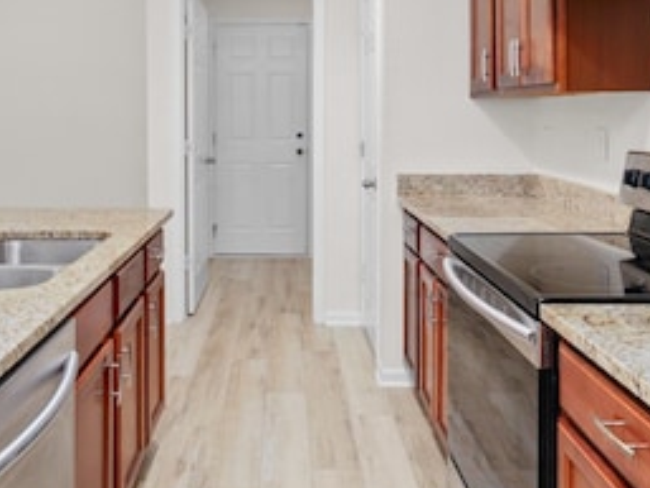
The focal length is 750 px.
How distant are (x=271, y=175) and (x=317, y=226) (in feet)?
7.17

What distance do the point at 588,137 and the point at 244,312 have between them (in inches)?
105

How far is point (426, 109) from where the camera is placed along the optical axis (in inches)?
138

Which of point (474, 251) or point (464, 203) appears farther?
point (464, 203)

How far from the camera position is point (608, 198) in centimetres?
280

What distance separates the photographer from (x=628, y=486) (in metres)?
1.31

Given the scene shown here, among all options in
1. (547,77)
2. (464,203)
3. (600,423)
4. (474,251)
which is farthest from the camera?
(464,203)

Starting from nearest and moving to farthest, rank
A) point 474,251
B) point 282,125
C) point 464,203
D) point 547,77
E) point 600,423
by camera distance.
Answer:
point 600,423, point 474,251, point 547,77, point 464,203, point 282,125

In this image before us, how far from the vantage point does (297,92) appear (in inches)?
258

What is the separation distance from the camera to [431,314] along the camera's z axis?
297 centimetres

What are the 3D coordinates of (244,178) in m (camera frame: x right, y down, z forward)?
(-0.74, -0.61, 6.70)

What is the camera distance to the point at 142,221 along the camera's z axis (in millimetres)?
2859

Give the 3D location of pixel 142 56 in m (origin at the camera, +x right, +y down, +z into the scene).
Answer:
(-1.68, -1.73, 6.65)

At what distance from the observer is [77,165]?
6.85 meters

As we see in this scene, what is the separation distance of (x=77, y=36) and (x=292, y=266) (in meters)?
2.89

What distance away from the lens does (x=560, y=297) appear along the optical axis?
1.60 metres

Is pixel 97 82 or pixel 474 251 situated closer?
pixel 474 251

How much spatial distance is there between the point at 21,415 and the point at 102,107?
5910 mm

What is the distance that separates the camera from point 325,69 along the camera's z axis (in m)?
4.52

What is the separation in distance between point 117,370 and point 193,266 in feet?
8.85

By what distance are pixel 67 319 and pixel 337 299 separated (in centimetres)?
312

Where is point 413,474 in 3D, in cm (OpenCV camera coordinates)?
(31, 80, 287)

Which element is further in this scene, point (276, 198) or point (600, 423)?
point (276, 198)
